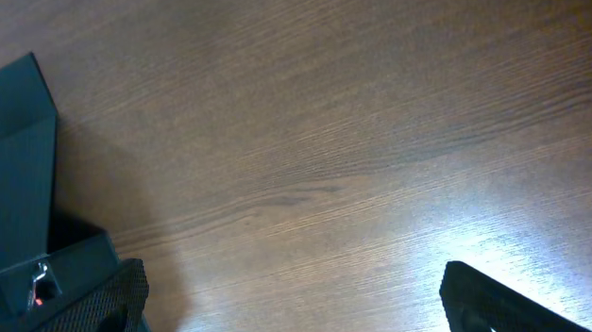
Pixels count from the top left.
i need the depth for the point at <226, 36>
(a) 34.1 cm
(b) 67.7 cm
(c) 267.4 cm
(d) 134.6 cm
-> (a) 34.1 cm
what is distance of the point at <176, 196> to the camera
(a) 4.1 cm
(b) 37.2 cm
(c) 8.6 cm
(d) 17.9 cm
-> (b) 37.2 cm
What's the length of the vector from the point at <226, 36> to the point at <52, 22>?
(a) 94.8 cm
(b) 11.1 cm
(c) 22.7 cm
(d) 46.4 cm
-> (c) 22.7 cm
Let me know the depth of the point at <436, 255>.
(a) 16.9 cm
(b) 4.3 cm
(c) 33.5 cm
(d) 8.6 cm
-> (c) 33.5 cm
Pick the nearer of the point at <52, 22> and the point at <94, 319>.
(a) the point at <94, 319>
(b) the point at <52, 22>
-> (a) the point at <94, 319>
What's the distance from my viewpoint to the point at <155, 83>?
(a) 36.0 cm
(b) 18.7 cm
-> (a) 36.0 cm
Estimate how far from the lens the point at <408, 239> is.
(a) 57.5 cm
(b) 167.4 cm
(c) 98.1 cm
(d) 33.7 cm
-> (d) 33.7 cm
